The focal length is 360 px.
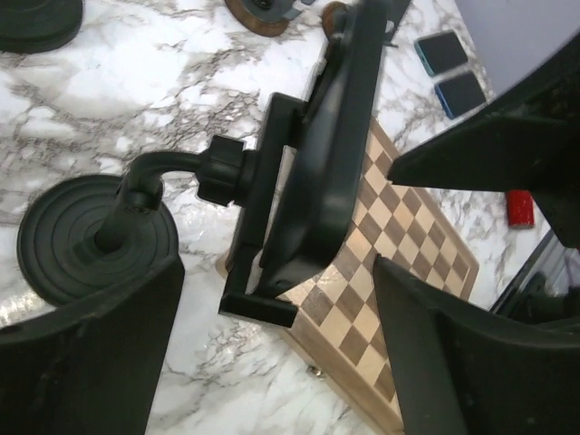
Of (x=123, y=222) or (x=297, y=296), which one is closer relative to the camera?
(x=123, y=222)

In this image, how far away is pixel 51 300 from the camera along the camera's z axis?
248mm

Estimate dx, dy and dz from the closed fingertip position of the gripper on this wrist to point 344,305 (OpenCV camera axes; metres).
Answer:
(0.061, 0.069, 0.222)

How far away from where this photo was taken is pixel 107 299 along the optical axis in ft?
0.318

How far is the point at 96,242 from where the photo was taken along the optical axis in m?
0.265

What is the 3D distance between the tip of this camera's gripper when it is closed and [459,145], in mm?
97

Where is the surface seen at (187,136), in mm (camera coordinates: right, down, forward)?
(-102, -83, 342)

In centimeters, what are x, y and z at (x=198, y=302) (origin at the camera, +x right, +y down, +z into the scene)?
(-8.3, 7.1, 31.3)

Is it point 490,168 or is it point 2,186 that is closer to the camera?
point 490,168

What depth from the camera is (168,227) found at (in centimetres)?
30.7

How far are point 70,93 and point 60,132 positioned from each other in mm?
37

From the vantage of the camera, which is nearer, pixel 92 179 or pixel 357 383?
pixel 92 179

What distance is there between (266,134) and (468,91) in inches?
26.48

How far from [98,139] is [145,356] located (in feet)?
0.808

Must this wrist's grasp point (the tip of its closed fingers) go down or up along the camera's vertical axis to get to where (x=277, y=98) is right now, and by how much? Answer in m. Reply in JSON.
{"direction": "up", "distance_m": 0.066}

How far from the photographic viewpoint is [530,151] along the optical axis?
0.531ft

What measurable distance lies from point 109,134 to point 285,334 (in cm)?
24.0

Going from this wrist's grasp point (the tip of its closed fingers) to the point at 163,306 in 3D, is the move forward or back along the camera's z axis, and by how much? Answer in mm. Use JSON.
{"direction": "back", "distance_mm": 21}

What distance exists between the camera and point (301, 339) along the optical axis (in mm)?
335

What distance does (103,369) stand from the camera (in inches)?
3.48

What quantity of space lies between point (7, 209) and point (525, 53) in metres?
0.879

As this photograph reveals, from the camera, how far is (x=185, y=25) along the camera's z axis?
1.205ft

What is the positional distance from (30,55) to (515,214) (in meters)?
0.726

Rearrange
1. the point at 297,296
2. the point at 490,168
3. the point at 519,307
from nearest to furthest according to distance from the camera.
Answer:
1. the point at 490,168
2. the point at 297,296
3. the point at 519,307

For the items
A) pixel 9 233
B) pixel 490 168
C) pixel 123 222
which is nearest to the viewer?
pixel 490 168

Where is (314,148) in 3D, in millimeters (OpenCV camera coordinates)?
(5, -16, 77)

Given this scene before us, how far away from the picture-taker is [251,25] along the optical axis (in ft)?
1.347
